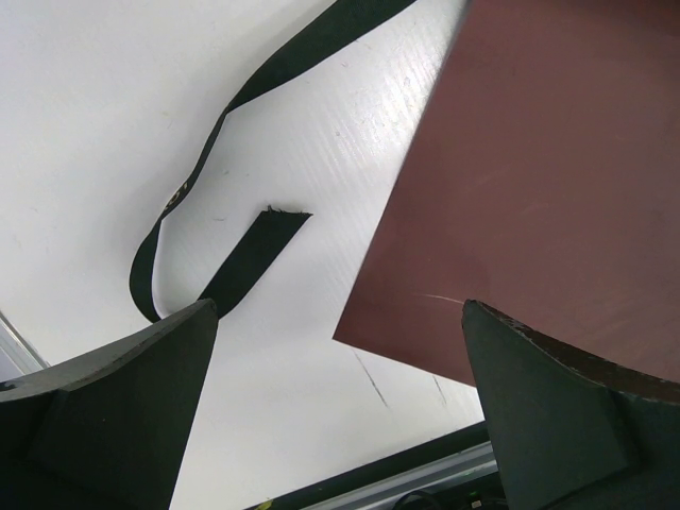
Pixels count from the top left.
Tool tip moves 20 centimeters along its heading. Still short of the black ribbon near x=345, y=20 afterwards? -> no
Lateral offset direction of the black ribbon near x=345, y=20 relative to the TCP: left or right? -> right
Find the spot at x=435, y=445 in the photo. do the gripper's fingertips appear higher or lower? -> higher
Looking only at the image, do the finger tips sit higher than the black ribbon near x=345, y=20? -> no
